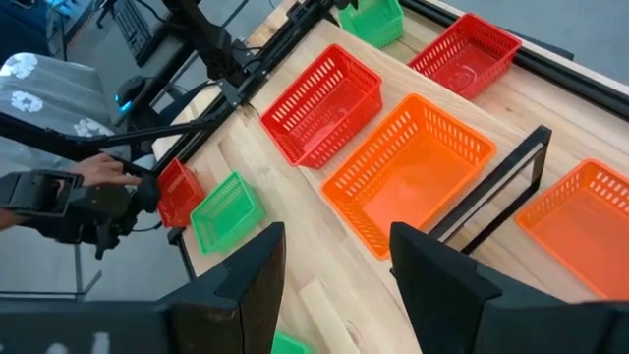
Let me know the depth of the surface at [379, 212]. 374 millimetres
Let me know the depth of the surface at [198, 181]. 802 millimetres
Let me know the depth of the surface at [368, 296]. 500 millimetres
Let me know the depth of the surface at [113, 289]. 2176 millimetres
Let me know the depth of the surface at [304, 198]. 628 millimetres
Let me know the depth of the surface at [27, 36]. 3829 millimetres
